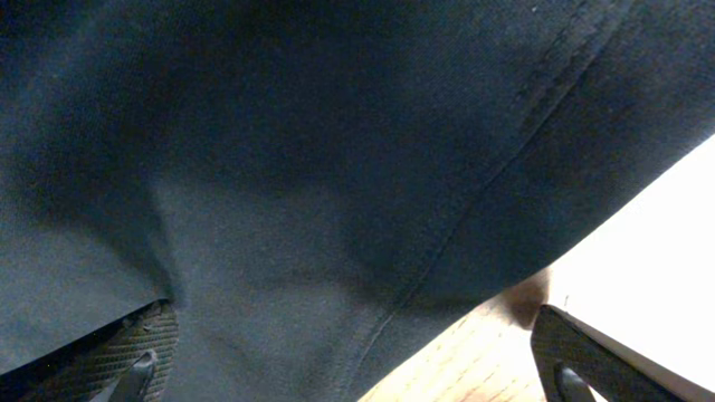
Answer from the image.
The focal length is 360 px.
Where's the dark garment at 311,166 relative to you, gripper frame, all three ways?
left by 10 mm, up by 44 mm, forward by 6 mm
